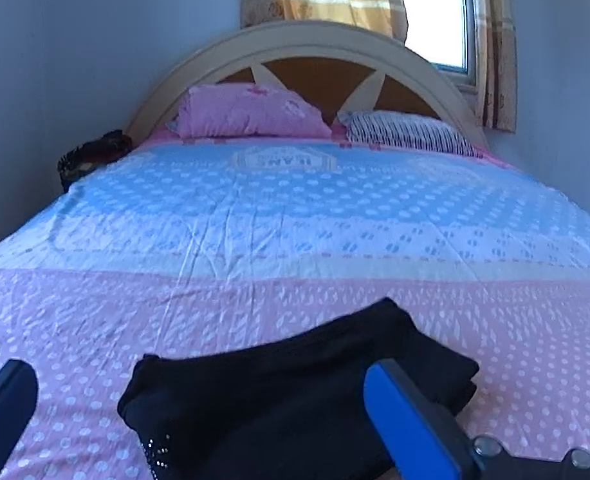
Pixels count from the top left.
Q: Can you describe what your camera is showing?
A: I see a bed with a blue and pink cover, two pillows by a rounded headboard, and a black piece of fabric or clothing lying near my gripper.
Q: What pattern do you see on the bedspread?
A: The bedspread has a pattern of pale dots.
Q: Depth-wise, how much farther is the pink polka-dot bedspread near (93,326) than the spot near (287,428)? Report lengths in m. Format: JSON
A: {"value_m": 0.1}
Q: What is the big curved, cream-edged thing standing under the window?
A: It is the headboard of a bed.
